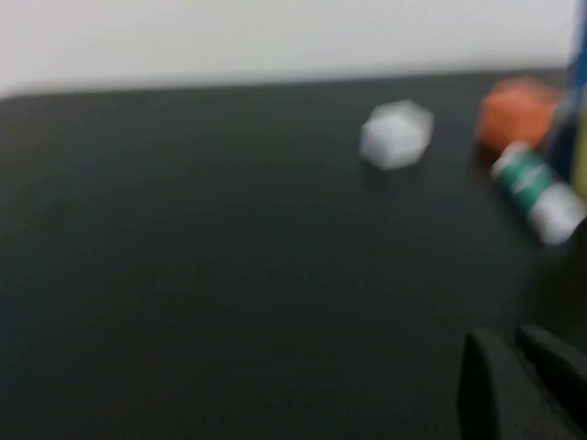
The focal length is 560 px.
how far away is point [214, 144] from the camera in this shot Around 0.456 m
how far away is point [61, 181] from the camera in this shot Around 0.400 m
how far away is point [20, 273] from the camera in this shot Around 0.312 m
